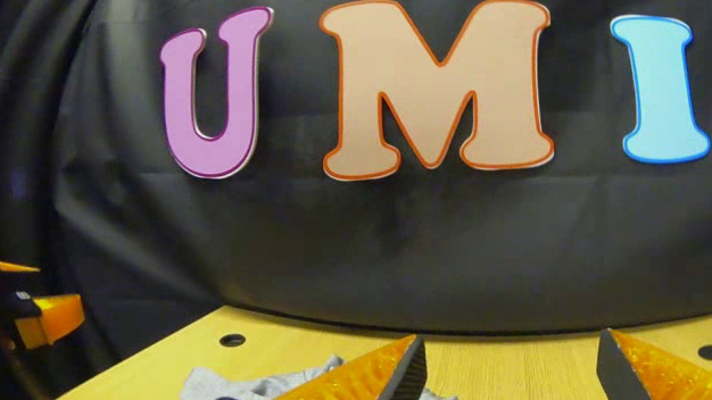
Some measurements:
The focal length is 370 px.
From the camera, how far is the spot at pixel x=337, y=213 in millimetres?

609 millimetres

closer one? the spot at pixel x=598, y=232 / the spot at pixel x=298, y=305

the spot at pixel x=598, y=232

Please tell me the depth of the spot at pixel x=508, y=396 as seen from the camera. Answer in millimetres.

421 millimetres

Measure how far the spot at pixel x=402, y=322 and the spot at pixel x=382, y=275 are from each other. Answer in millimetres.

107 millimetres

